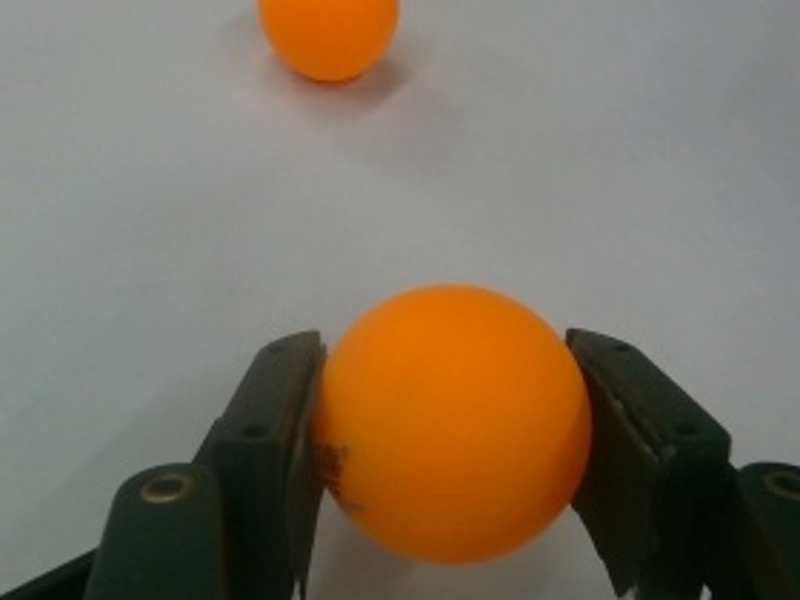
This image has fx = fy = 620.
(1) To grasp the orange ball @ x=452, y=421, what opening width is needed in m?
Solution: ~0.034 meters.
